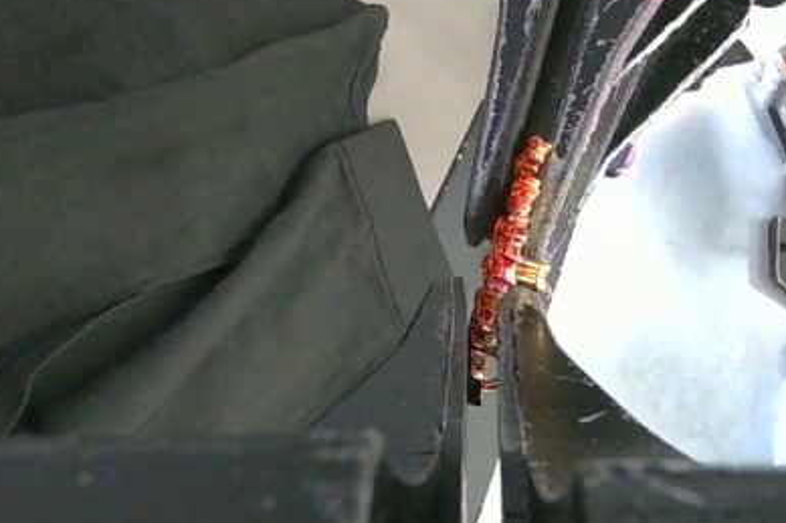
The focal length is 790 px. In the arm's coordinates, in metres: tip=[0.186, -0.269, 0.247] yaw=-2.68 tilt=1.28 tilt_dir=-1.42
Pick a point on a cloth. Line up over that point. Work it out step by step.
Cloth: at (122, 215)
Spot straight below the gripper: (79, 360)
Error right in the picture ≈ 0.013 m
Error up in the picture ≈ 0.062 m
Picture right, in the arm's axes = (cos(yaw), sin(yaw)) = (cos(-2.68), sin(-2.68)) = (-0.895, -0.445)
Picture up, in the arm's axes = (-sin(yaw), cos(yaw)) = (0.445, -0.895)
Move = error right × picture right + error up × picture up = 0.013 × (-0.895, -0.445) + 0.062 × (0.445, -0.895) = (0.016, -0.061) m
New position = tip + move = (0.186, -0.269) + (0.016, -0.061) = (0.202, -0.330) m
Distance to move = √(0.016² + (-0.061)²) = 0.063 m
Lined up before the move (within 0.02 m)? 0.063 ≥ 0.02, so no
